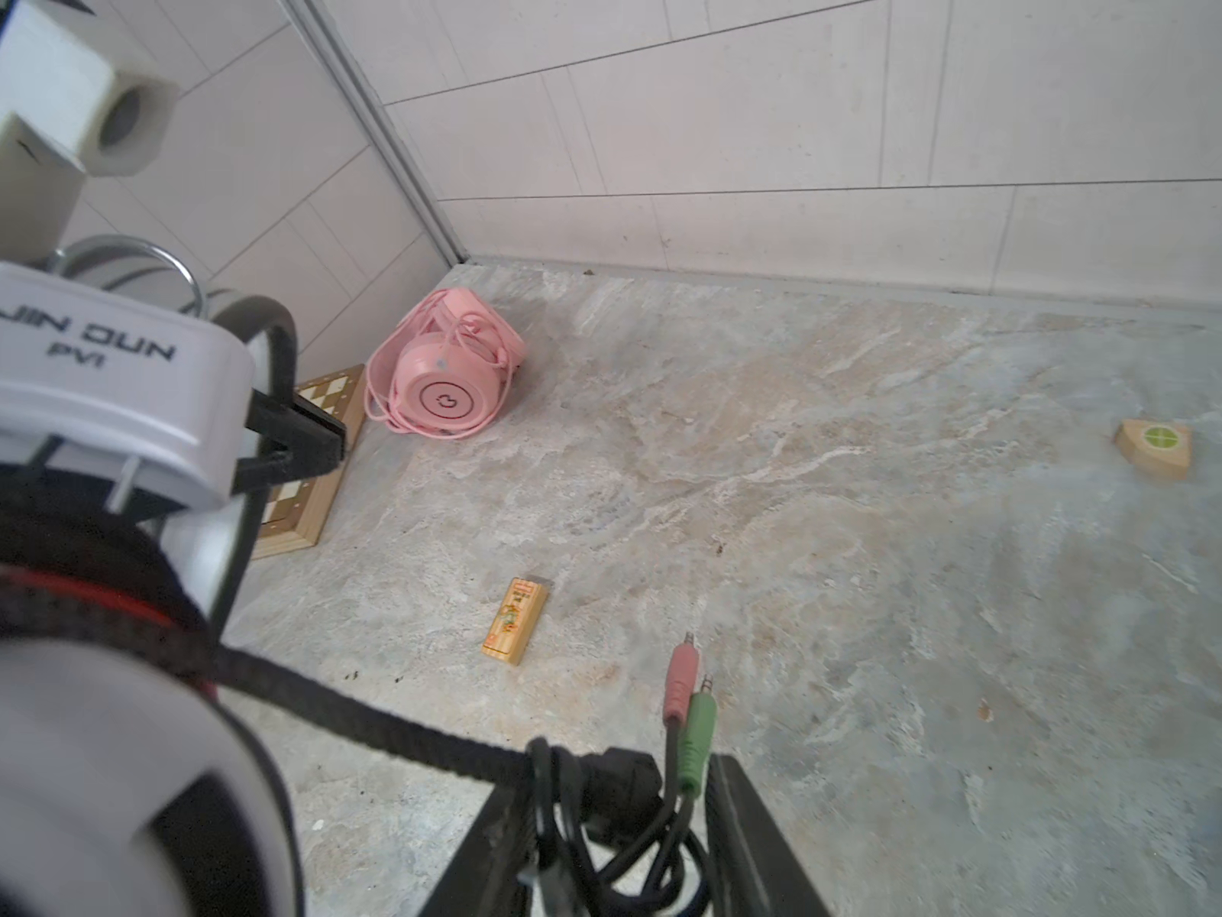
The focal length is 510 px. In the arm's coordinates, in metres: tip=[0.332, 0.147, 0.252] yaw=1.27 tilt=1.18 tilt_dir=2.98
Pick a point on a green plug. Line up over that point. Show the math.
Green plug: at (700, 730)
Where the gripper would land: (627, 799)
Error right in the picture ≈ 0.015 m
Error up in the picture ≈ 0.014 m
Picture right, in the arm's axes = (cos(yaw), sin(yaw)) = (cos(1.27), sin(1.27)) = (0.296, 0.955)
Picture up, in the arm's axes = (-sin(yaw), cos(yaw)) = (-0.955, 0.296)
Move = error right * picture right + error up * picture up = 0.015 * (0.296, 0.955) + 0.014 * (-0.955, 0.296) = (-0.009, 0.018) m
Target = tip + move = (0.332, 0.147) + (-0.009, 0.018) = (0.323, 0.165) m
Distance to move = sqrt((-0.009)^2 + 0.018^2) = 0.02012 m
Lined up to begin with (within 0.02 m)? 0.02012 >= 0.02, so no
